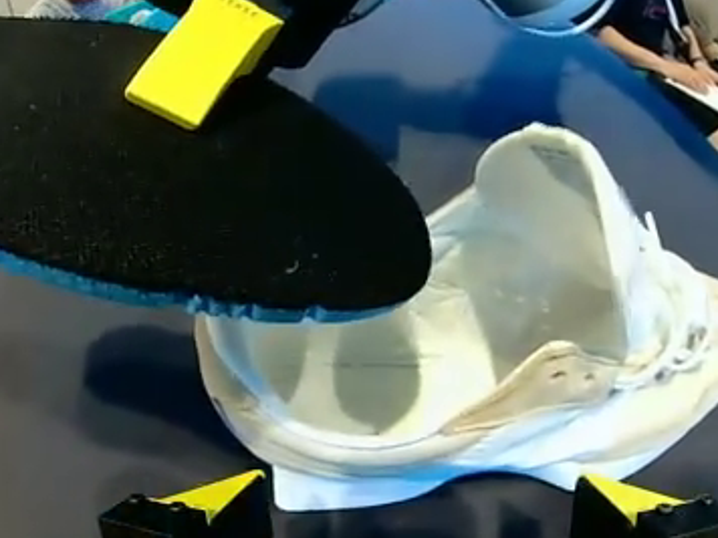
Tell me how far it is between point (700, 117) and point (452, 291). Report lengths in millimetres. Approximately 1164 mm
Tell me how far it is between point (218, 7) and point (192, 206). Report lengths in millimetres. Approximately 59 mm
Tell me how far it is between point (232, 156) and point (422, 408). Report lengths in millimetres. Approximately 149 mm
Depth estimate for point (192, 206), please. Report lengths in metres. Approximately 0.077 m
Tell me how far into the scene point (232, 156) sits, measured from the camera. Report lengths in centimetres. Approximately 9.3 cm
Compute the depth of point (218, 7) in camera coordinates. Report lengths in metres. Approximately 0.092 m
